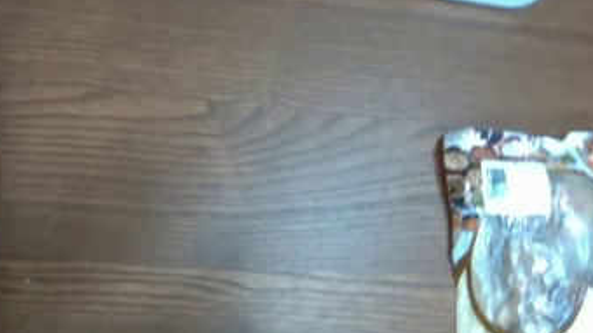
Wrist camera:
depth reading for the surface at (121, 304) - 39 cm
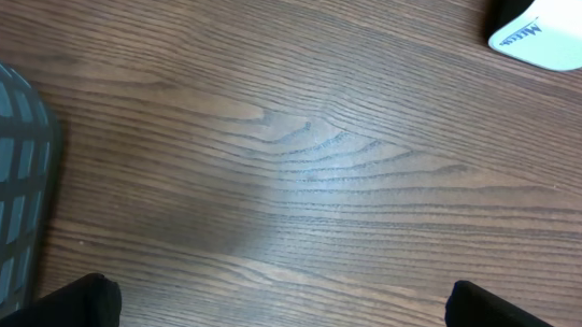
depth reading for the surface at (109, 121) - 26 cm
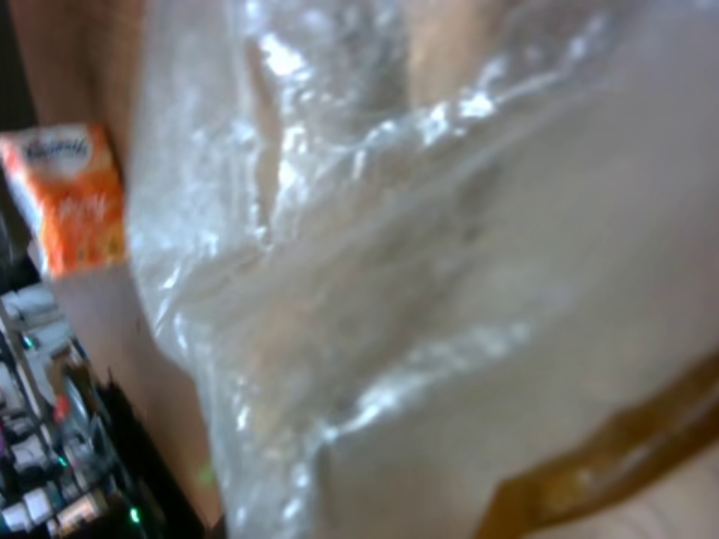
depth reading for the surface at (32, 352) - 243 cm
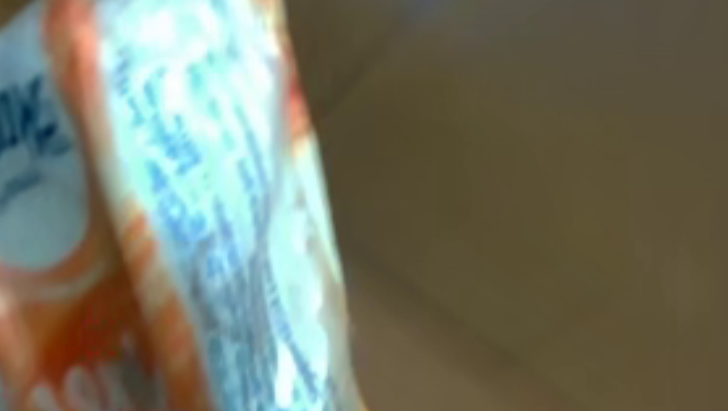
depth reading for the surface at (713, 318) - 34 cm
